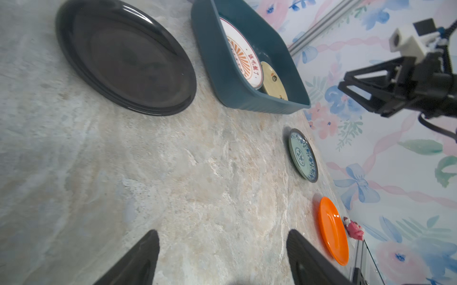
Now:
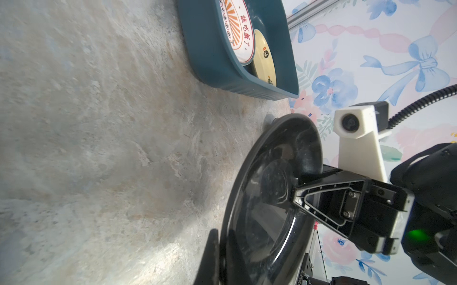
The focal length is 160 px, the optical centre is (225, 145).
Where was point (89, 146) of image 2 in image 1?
[162, 151]
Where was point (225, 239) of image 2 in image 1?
on the gripper
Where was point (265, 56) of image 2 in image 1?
[274, 80]
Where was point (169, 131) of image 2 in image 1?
[206, 141]
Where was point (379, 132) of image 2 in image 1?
moved
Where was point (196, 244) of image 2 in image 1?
[236, 230]
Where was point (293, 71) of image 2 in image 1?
[301, 86]
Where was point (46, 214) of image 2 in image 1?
[144, 190]
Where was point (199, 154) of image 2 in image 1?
[229, 159]
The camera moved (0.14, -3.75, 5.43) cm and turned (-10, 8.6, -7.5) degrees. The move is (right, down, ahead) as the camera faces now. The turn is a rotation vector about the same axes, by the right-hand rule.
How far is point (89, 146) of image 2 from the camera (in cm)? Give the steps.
Same point in image 1: (162, 151)
Lens distortion: small
Without the rotation = (162, 151) rotated by (10, -8.6, 7.5) degrees = (133, 112)
Disparity in x = 133 - 89 = 44 px
Pixels from centre = 133 - 225 = -92 px
Depth = (focal length * move right - pixels from centre * move ahead) / disparity = (160 * 0.14 - (-92) * 5.43) / 44 = (22.4 - (-499.56)) / 44 = 521.96 / 44 = 11.9 cm
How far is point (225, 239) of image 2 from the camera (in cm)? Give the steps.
Same point in image 1: it moves with the camera, so can't triangulate
Depth ≈ 8.2 cm
